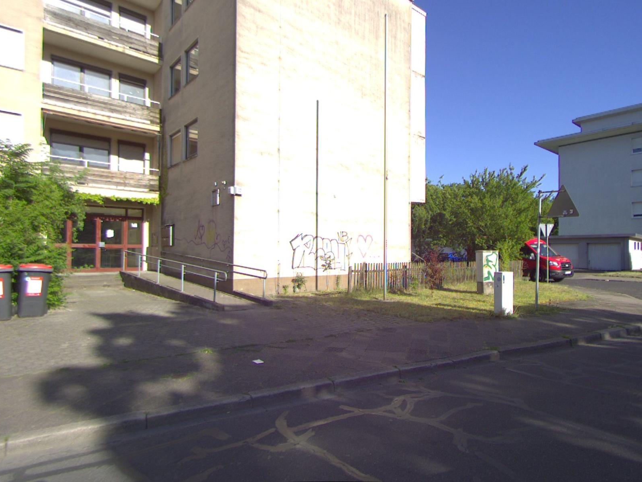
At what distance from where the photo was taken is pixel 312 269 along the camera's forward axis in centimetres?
1381

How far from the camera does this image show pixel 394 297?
11.5 metres

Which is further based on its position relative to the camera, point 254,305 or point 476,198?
point 476,198

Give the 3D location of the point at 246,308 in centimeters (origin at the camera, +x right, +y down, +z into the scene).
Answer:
(-179, 157, 958)

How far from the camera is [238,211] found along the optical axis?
12026 millimetres

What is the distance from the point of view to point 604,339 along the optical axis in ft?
23.7

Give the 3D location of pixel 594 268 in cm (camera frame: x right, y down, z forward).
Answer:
(2080, 198, 2918)

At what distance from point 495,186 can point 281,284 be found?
13.1m

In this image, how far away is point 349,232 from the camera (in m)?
14.9

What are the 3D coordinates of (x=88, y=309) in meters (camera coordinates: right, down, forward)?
(-5.30, 1.51, 9.25)

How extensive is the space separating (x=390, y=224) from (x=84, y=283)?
11.7 m

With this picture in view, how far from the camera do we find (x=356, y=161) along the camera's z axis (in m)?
15.2

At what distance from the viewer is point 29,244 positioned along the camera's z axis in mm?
9115

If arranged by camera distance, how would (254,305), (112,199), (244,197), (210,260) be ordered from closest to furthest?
(254,305), (244,197), (210,260), (112,199)

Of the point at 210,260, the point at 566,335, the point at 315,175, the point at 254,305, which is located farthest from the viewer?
the point at 315,175

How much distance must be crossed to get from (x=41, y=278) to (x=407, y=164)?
13606mm

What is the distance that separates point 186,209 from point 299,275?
194 inches

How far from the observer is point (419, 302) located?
33.5 ft

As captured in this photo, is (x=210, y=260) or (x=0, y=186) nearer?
(x=0, y=186)

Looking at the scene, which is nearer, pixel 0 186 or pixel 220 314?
pixel 220 314

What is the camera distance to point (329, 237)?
46.9ft

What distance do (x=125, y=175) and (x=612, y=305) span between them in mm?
17360

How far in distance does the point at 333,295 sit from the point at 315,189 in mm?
4004
